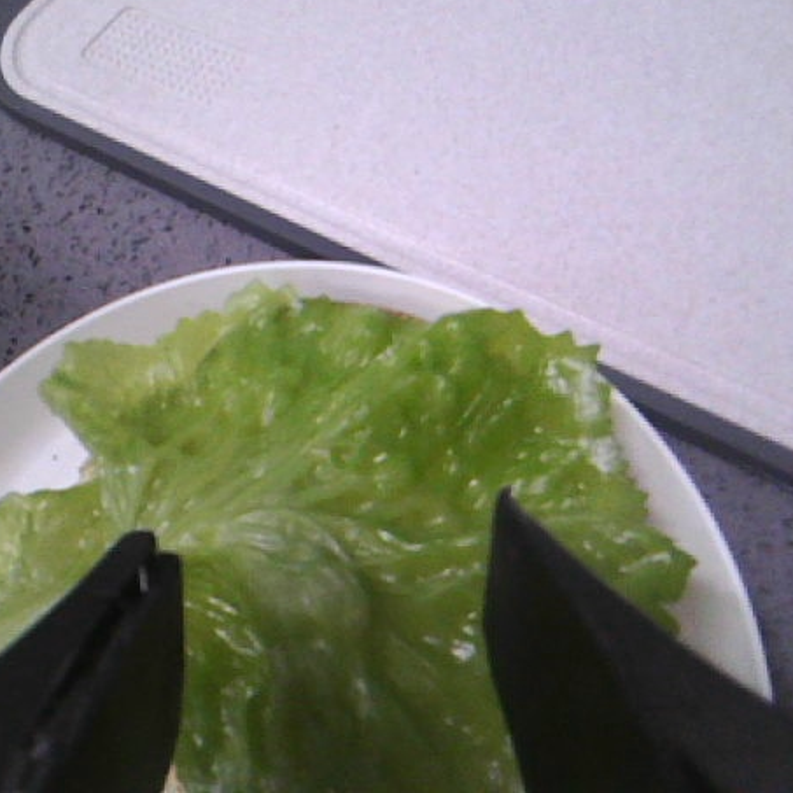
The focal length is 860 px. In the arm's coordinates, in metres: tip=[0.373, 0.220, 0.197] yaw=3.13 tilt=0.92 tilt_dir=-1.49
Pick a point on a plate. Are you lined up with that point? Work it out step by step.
Plate: at (4, 443)
Going straight down, the gripper lands at: (360, 654)
Gap right in the picture ≈ -0.087 m
Gap up in the picture ≈ 0.059 m
Picture right, in the arm's axes = (cos(yaw), sin(yaw)) = (cos(3.13), sin(3.13)) = (-1.000, 0.012)
Picture up, in the arm's axes = (-sin(yaw), cos(yaw)) = (-0.012, -1.000)
Move = gap right · picture right + gap up · picture up = -0.087 · (-1.000, 0.012) + 0.059 · (-0.012, -1.000) = (0.086, -0.060) m
New position = tip + move = (0.373, 0.220) + (0.086, -0.060) = (0.459, 0.160) m
Distance to move = √(0.086² + (-0.060)²) = 0.105 m
Lined up (within 0.02 m)? 0.105 ≥ 0.02, so no
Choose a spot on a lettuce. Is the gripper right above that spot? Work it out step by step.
Lettuce: at (319, 447)
Going straight down, the gripper lands at: (360, 654)
Gap right in the picture ≈ -0.006 m
Gap up in the picture ≈ 0.039 m
Picture right, in the arm's axes = (cos(yaw), sin(yaw)) = (cos(3.13), sin(3.13)) = (-1.000, 0.012)
Picture up, in the arm's axes = (-sin(yaw), cos(yaw)) = (-0.012, -1.000)
Move = gap right · picture right + gap up · picture up = -0.006 · (-1.000, 0.012) + 0.039 · (-0.012, -1.000) = (0.006, -0.039) m
New position = tip + move = (0.373, 0.220) + (0.006, -0.039) = (0.379, 0.181) m
Distance to move = √(0.006² + (-0.039)²) = 0.039 m
Lined up (within 0.02 m)? 0.039 ≥ 0.02, so no
